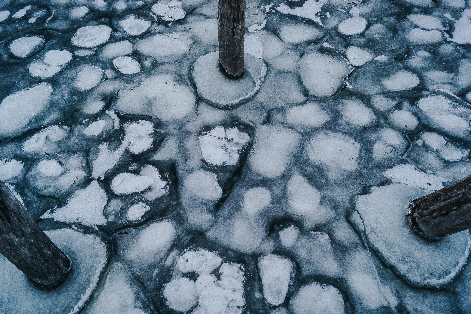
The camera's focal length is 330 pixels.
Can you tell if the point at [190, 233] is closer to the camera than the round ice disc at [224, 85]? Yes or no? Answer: Yes.
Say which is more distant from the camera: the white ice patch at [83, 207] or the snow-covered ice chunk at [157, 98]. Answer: The snow-covered ice chunk is farther.
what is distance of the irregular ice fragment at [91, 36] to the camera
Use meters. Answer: Approximately 3.880 meters.
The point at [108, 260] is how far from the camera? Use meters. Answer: The point at [108, 260] sits about 2.587 meters away.
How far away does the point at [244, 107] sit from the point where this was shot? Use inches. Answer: I'd say 131.7 inches.
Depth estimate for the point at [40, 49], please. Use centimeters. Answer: Roughly 377.3 centimeters.
